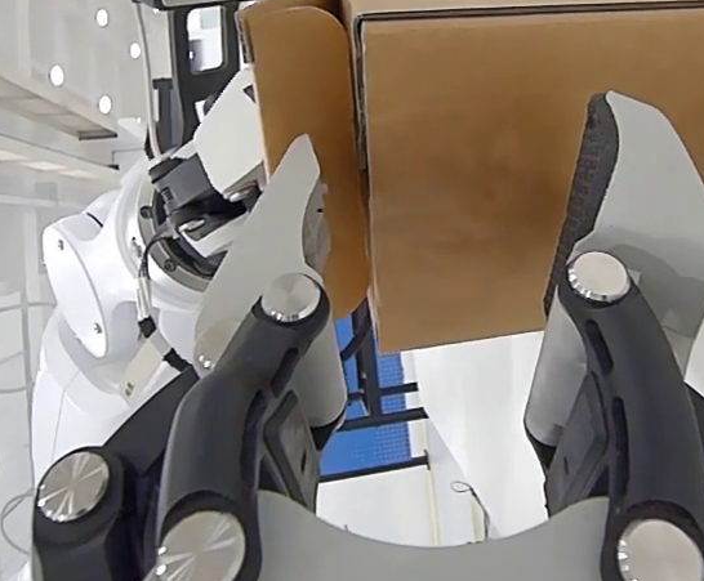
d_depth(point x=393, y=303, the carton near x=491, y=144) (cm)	2.2
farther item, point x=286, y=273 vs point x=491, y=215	point x=491, y=215
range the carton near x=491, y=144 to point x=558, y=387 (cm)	5.1
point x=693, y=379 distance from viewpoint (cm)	16.4
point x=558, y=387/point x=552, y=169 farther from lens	point x=552, y=169
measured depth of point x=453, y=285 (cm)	14.1
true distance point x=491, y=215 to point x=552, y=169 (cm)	1.6
